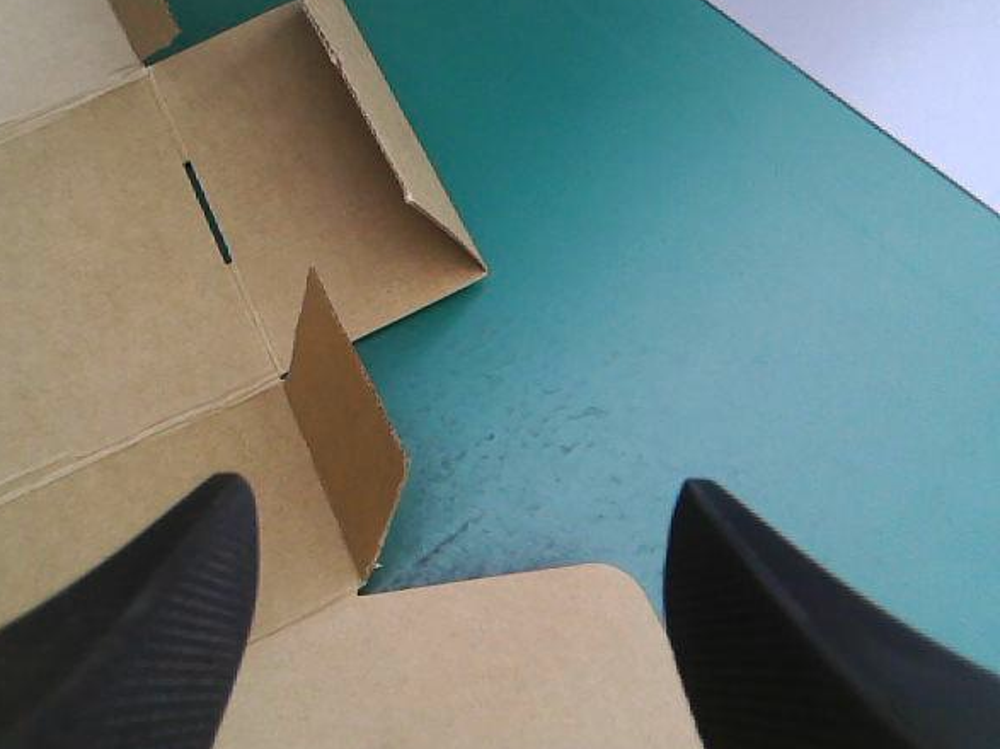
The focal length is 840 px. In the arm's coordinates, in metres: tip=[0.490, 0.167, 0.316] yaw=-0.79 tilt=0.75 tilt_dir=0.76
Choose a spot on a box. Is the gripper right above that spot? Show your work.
Box: at (157, 251)
Spot straight below the gripper: (439, 612)
Gap right in the image ~ -0.136 m
Gap up in the image ~ 0.159 m
Image right, in the arm's axes = (cos(yaw), sin(yaw)) = (cos(-0.79), sin(-0.79)) = (0.704, -0.710)
Image up, in the arm's axes = (-sin(yaw), cos(yaw)) = (0.710, 0.704)
Move = gap right * image right + gap up * image up = -0.136 * (0.704, -0.710) + 0.159 * (0.710, 0.704) = (0.017, 0.208) m
Goal = tip + move = (0.490, 0.167) + (0.017, 0.208) = (0.507, 0.375) m
Distance to move = sqrt(0.017**2 + 0.208**2) = 0.209 m
Lined up (within 0.02 m)? 0.209 >= 0.02, so no
